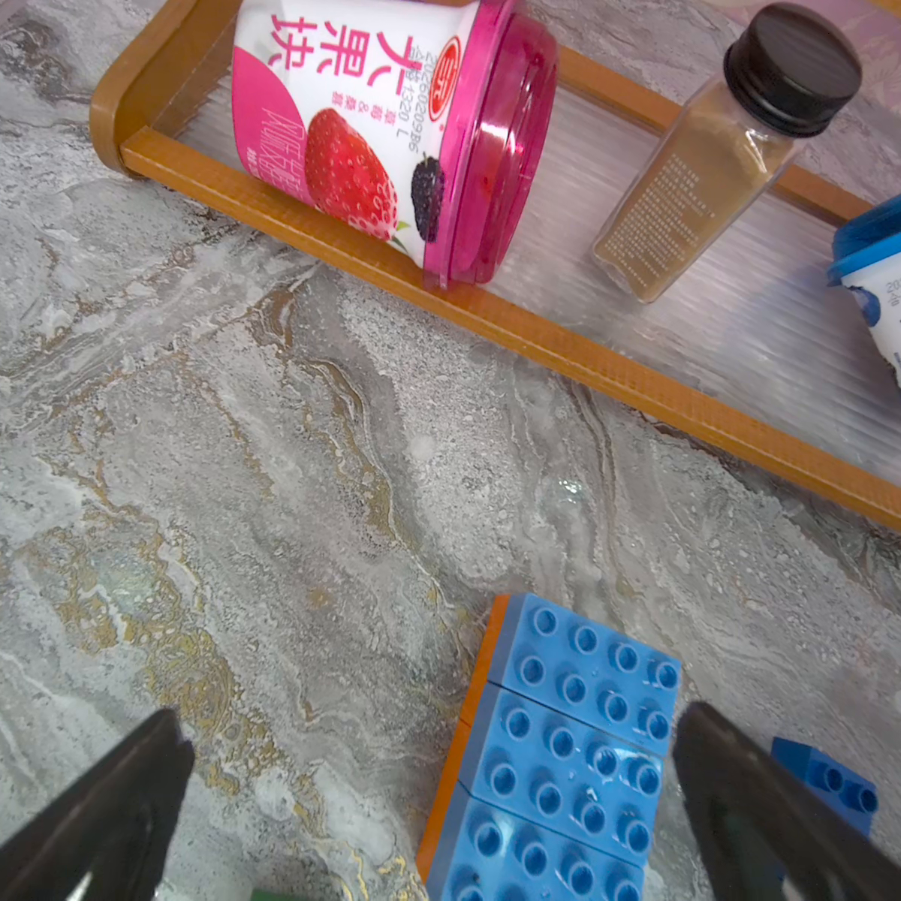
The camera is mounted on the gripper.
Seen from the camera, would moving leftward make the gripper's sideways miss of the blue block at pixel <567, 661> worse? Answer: yes
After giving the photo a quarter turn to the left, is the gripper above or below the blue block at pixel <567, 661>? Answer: below
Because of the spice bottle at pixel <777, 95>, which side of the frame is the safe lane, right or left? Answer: left
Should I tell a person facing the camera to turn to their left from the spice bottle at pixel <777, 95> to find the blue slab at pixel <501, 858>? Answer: no
